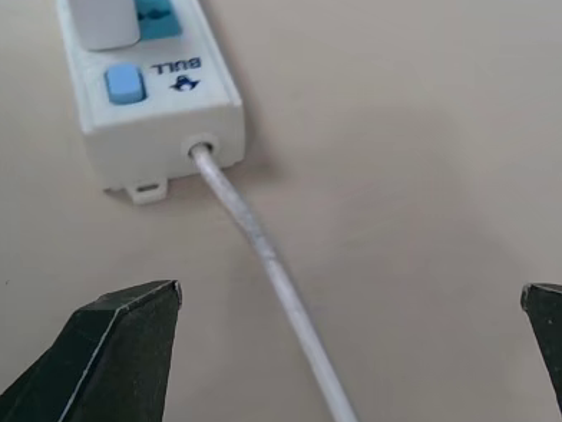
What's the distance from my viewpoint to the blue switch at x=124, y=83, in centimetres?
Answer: 20.4 centimetres
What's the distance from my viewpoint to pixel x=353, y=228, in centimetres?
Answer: 21.9 centimetres
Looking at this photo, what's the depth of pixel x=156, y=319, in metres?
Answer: 0.091 metres
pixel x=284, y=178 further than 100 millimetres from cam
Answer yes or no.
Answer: Yes
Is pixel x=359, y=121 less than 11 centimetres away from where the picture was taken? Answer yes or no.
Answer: No
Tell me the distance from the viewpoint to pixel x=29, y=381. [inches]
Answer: 2.6 inches
